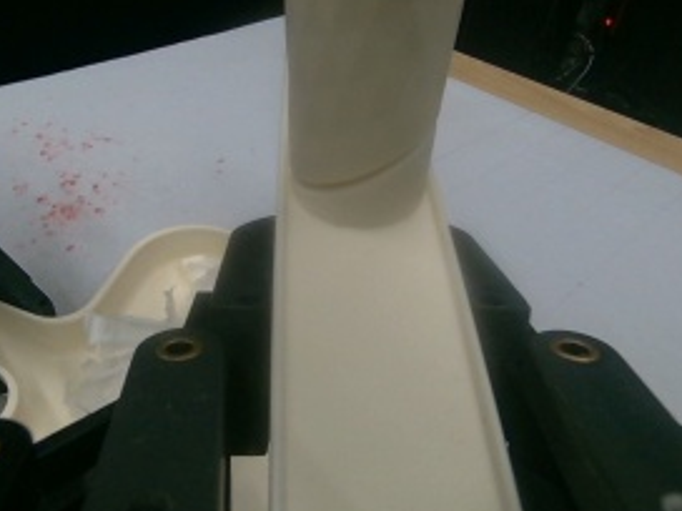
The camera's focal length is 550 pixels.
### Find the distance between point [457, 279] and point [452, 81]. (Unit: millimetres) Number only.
406

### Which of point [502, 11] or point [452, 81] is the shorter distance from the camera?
point [452, 81]

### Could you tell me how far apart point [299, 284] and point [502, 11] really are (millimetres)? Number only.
1562

